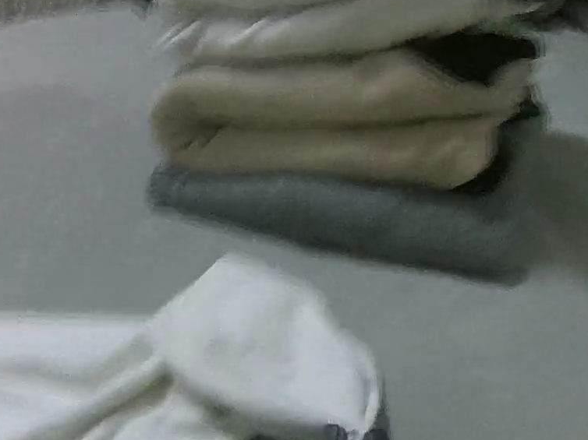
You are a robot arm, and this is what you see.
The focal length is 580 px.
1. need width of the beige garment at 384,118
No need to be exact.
5 cm
